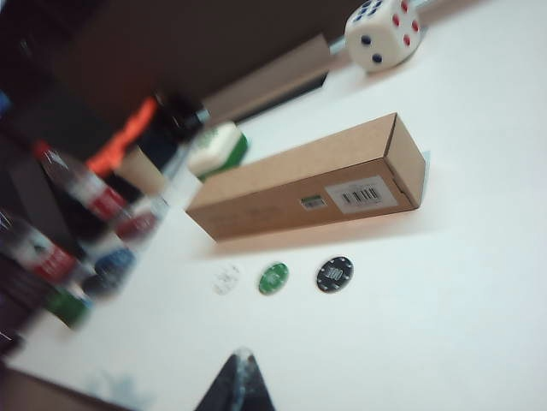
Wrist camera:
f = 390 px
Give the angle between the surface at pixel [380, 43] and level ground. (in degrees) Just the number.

89

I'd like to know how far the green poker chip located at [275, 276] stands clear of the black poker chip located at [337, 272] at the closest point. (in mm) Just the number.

40

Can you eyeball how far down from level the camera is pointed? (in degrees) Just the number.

29

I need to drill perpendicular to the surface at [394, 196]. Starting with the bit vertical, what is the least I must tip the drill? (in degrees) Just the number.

88

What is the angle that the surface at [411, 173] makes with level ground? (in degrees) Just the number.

89

